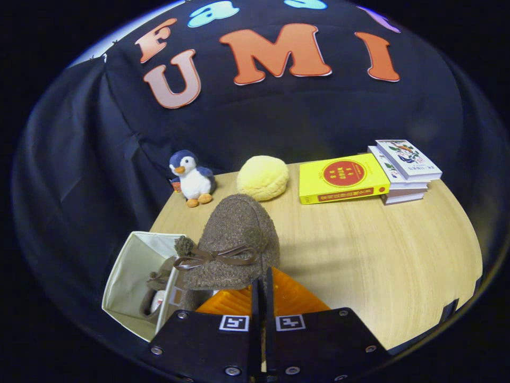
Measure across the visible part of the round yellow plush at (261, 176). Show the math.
True size ≈ 15.5 cm
Edges: (241, 168), (287, 187)
Apparent size = √((287 − 241)² + (187 − 168)²) = 50 px
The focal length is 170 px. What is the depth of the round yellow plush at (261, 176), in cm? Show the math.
Distance = focal length × true size ÷ apparent size = 170 × 15.5 ÷ 50 = 52.7 cm
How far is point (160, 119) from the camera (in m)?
0.699
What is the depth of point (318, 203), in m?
0.480
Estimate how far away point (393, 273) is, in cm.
26.6
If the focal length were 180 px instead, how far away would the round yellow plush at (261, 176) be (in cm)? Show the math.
Distance = focal length × true size ÷ apparent size = 180 × 15.5 ÷ 50 = 55.8 cm
